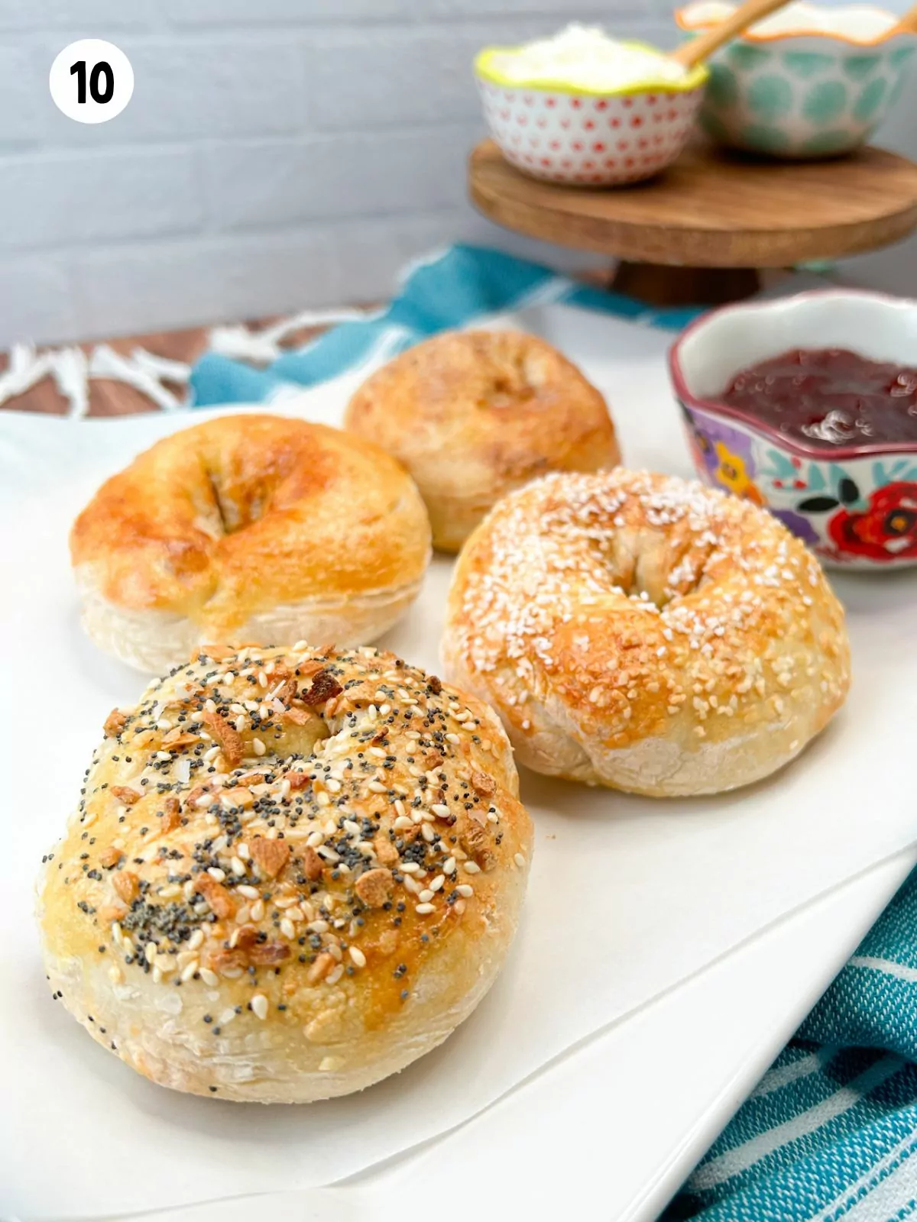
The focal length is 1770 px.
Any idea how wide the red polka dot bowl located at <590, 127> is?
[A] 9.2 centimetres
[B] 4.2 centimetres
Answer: A
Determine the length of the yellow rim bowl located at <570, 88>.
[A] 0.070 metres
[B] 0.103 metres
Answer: B
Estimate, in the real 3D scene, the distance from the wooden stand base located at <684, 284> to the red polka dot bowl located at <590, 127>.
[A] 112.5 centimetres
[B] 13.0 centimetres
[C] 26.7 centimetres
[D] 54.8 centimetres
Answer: B
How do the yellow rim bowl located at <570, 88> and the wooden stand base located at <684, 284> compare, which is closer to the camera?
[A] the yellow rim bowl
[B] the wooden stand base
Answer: A
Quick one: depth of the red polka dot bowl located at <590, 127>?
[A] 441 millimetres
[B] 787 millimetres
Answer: B
